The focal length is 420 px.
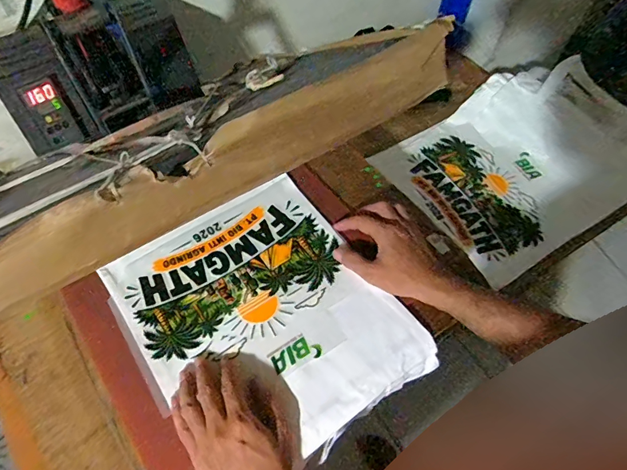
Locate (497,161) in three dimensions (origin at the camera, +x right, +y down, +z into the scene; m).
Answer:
(0.355, -0.141, 0.853)

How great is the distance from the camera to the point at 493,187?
2.699ft

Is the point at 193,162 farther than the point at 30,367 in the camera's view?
No

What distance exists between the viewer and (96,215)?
0.23 meters

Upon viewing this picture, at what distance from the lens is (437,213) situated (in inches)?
31.44

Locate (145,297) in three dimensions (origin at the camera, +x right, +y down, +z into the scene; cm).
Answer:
(-21.8, 8.2, 51.5)

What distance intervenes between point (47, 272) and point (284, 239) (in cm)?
34.9

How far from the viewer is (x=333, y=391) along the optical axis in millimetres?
468

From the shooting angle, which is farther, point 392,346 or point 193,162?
point 392,346

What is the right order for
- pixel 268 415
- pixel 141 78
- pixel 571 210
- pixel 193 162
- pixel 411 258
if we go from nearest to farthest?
pixel 193 162, pixel 268 415, pixel 411 258, pixel 141 78, pixel 571 210

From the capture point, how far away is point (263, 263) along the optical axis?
1.799 ft

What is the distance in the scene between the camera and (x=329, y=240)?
1.858 ft

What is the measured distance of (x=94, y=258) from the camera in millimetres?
250

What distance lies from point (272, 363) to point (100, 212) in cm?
30.2

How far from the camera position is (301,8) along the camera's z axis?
0.84 metres

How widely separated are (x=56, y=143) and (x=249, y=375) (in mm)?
417

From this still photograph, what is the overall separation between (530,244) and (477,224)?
0.302 ft

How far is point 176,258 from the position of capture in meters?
0.55

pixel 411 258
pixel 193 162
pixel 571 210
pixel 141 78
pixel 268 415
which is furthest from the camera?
pixel 571 210

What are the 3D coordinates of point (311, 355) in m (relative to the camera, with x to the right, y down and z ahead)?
(-0.004, 0.142, 0.484)

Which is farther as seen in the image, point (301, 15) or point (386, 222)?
point (301, 15)

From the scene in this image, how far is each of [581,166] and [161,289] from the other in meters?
0.80

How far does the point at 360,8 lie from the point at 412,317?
0.72 meters
